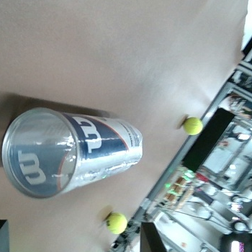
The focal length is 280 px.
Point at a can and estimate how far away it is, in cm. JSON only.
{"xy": [68, 151], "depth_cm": 25.0}
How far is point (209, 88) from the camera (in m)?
1.103
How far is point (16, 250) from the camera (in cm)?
42.7
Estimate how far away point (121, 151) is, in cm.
30.8
